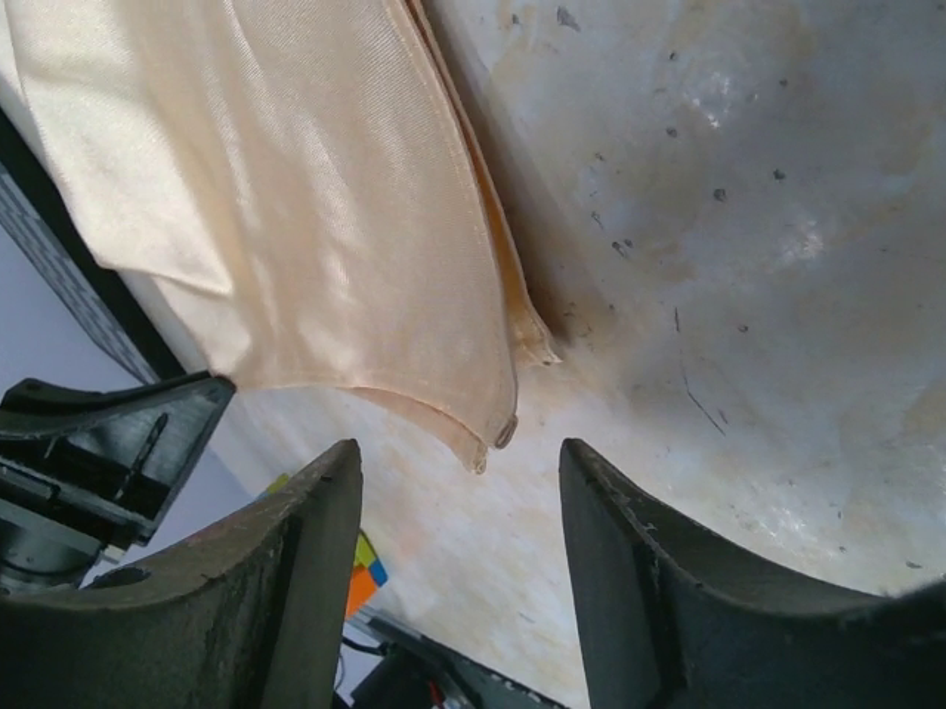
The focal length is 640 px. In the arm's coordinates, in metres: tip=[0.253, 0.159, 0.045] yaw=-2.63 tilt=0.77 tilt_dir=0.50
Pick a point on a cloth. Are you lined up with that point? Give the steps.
Cloth: pixel (262, 154)
Where the gripper would land, going straight down: (518, 397)
Error right in the picture ≈ -0.111 m
Error up in the picture ≈ 0.017 m
Picture right, in the arm's axes = (cos(yaw), sin(yaw)) = (cos(-2.63), sin(-2.63)) = (-0.872, -0.490)
Picture up, in the arm's axes = (-sin(yaw), cos(yaw)) = (0.490, -0.872)
Move = error right × picture right + error up × picture up = -0.111 × (-0.872, -0.490) + 0.017 × (0.490, -0.872) = (0.105, 0.040) m
Goal = tip + move = (0.253, 0.159) + (0.105, 0.040) = (0.358, 0.199) m
Distance to move = √(0.105² + 0.040²) = 0.112 m
Lined up (within 0.02 m)? 0.112 ≥ 0.02, so no
